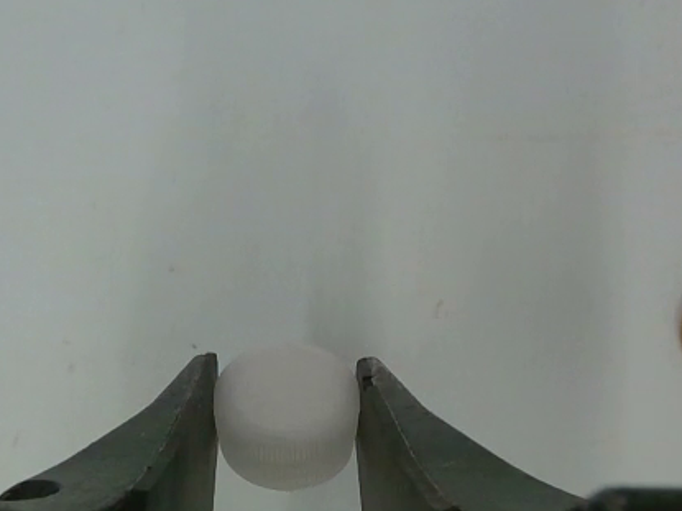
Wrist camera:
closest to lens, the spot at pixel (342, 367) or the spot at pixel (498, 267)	the spot at pixel (342, 367)
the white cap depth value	5.3 inches
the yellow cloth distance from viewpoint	no yellow cloth in view
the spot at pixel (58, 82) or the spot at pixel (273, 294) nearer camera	the spot at pixel (273, 294)
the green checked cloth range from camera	not in this picture
